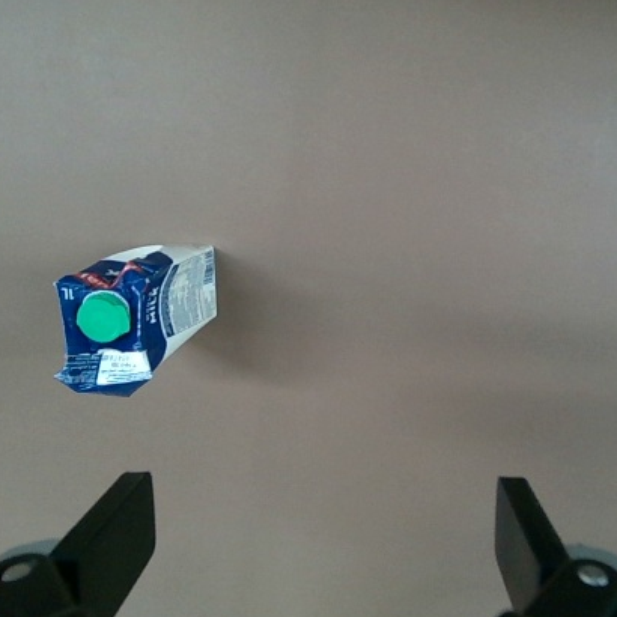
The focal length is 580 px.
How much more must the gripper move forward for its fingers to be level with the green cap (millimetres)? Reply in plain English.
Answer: That'd be 208 millimeters.
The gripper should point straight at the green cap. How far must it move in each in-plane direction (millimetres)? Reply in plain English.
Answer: 156 millimeters to the left and 11 millimeters up to line up with the green cap.
